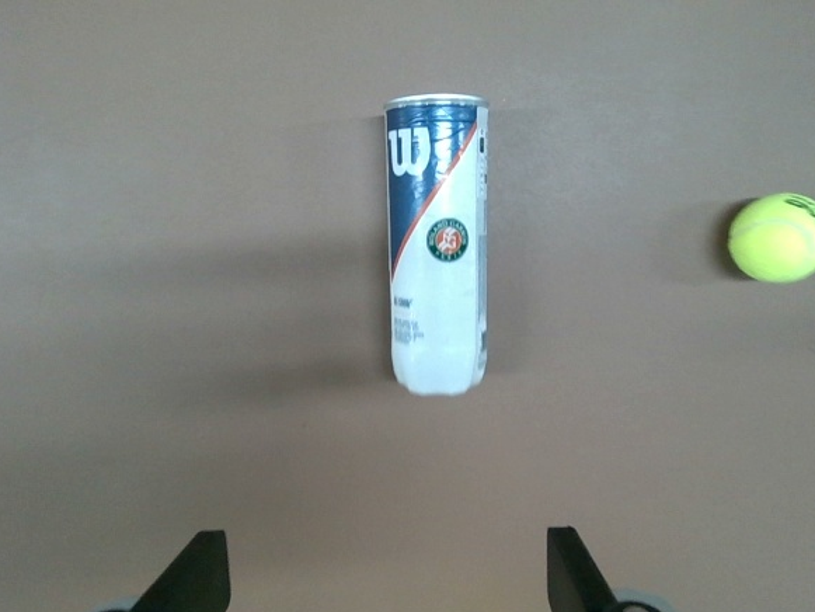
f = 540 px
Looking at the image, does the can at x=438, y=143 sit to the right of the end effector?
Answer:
Yes
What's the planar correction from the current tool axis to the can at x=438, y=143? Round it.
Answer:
Right: 1 in / up: 6 in
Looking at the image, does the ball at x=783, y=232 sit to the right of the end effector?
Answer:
Yes
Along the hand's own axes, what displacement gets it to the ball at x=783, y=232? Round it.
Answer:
Right: 11 in / up: 4 in / forward: 9 in
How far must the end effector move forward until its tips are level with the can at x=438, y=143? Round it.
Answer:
8 in
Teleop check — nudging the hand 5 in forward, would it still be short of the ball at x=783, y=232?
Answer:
Yes
